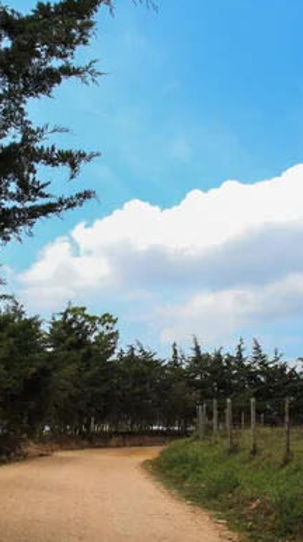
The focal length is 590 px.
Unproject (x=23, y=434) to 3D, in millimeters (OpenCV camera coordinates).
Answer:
(-6127, 7813, 27676)

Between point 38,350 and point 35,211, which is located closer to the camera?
point 35,211

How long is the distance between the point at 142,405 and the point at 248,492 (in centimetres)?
3424

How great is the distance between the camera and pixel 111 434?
4413 cm

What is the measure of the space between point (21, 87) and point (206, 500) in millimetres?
8906

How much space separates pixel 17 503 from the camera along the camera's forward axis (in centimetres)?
1091

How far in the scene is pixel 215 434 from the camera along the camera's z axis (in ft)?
64.7

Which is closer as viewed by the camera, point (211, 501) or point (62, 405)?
point (211, 501)

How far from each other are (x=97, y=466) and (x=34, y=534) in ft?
44.3

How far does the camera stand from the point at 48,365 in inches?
1058

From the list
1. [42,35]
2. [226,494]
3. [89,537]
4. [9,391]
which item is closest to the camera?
[42,35]

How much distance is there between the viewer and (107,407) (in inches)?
1658

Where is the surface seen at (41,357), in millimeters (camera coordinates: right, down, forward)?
(-5027, 3949, 26625)

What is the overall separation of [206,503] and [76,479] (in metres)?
5.22

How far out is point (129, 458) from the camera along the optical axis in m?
28.2

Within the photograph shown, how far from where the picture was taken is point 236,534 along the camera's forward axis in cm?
866

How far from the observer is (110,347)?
4167 cm

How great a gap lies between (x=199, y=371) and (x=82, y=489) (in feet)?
140

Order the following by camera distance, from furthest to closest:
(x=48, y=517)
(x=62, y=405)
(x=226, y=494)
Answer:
1. (x=62, y=405)
2. (x=226, y=494)
3. (x=48, y=517)

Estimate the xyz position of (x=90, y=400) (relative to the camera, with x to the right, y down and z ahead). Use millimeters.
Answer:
(-4144, 8825, 39604)

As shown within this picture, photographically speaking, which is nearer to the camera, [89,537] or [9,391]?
[89,537]

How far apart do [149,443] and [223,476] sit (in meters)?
35.4

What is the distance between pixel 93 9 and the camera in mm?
6385
